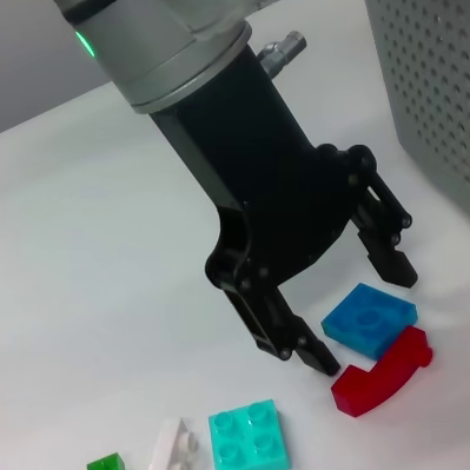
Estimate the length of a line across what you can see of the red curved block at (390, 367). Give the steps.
Real size: about 5.0 cm
Edge pixels: (336, 403), (428, 343)
Apparent size = sqrt((428 - 336)^2 + (403 - 343)^2) = 110 px
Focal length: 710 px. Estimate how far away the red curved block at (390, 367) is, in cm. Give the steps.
Depth = focal length * real size / apparent size = 710 * 5.0 / 110 = 32.3 cm
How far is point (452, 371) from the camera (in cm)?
32.1
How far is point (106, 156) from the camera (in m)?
0.59
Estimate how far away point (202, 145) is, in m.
0.27
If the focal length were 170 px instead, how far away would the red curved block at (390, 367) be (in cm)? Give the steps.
Depth = focal length * real size / apparent size = 170 * 5.0 / 110 = 7.7 cm
